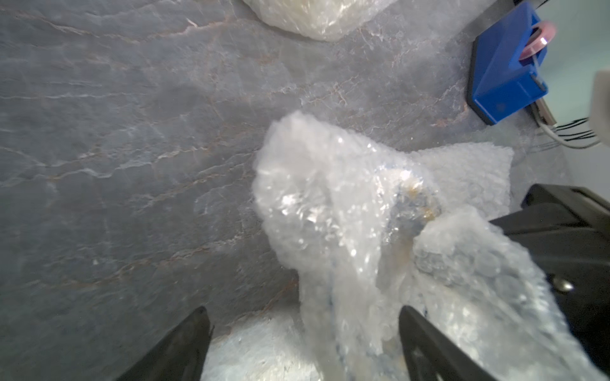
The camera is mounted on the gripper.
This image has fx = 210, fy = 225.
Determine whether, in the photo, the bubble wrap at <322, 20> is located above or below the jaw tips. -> above
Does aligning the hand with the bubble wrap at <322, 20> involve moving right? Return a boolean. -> true
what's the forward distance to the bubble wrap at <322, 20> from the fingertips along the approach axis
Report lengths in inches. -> 4.4 inches
